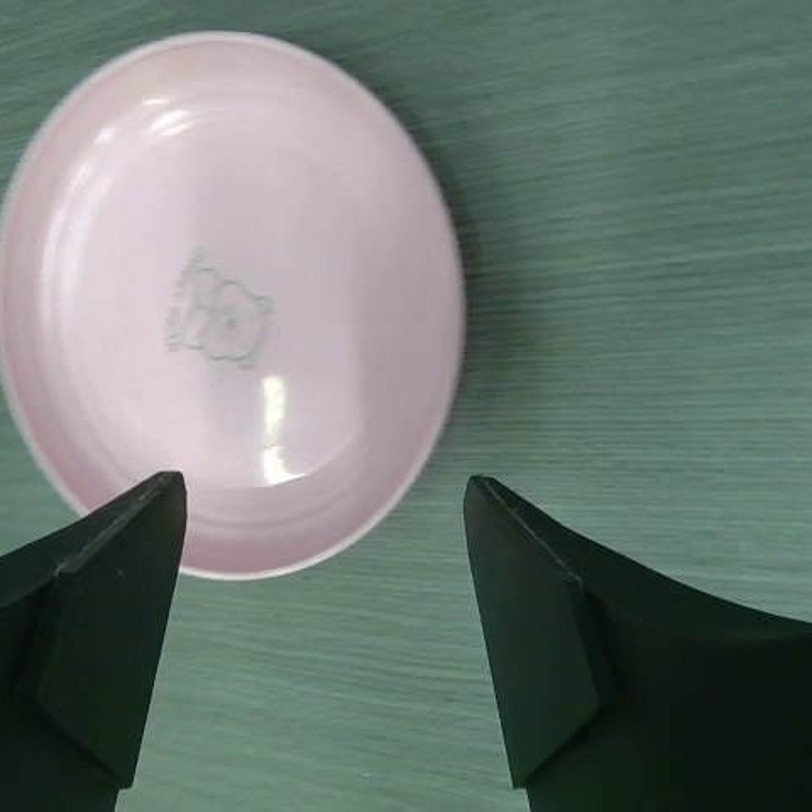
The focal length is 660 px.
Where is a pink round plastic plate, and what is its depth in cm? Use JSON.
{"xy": [227, 303], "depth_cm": 26.2}
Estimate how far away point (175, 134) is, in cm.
25.2
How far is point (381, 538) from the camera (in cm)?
25.9
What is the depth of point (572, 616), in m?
0.080
